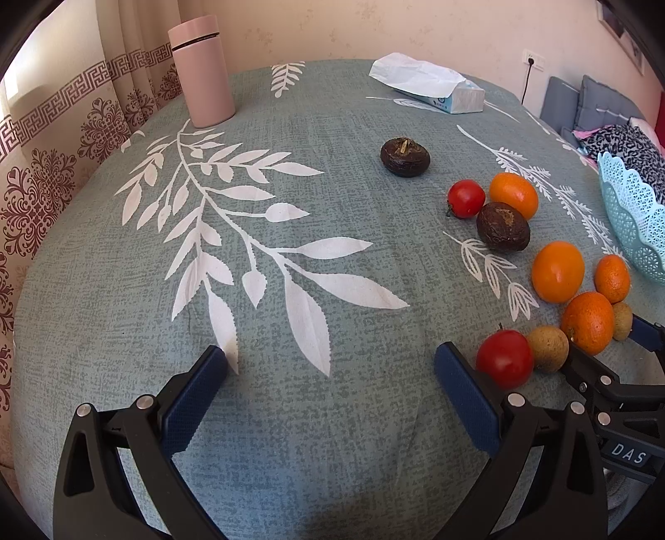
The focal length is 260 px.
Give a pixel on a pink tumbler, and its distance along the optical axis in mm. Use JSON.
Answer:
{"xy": [203, 71], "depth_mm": 210}

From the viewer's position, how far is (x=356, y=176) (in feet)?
0.609

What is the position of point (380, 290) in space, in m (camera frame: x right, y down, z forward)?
(0.026, 0.008, 0.129)

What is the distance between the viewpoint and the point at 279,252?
0.144 m

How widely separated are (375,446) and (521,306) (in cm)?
11.3

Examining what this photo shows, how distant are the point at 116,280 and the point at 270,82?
1.299 feet

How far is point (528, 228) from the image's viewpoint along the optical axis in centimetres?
12.6

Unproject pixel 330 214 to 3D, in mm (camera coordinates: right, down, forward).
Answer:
(1, -39, 162)

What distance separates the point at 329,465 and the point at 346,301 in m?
0.078

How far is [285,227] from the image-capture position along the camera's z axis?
0.509 feet

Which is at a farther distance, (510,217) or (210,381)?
(510,217)

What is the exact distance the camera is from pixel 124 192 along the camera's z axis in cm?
18.7

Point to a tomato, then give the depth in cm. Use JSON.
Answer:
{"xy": [504, 358], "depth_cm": 8.5}

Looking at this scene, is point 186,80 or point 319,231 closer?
point 319,231

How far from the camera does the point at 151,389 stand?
0.097 m

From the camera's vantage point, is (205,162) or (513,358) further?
(205,162)

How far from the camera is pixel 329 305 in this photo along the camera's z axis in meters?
0.125

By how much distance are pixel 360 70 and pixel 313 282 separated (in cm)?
43.2

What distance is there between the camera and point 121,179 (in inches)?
7.95
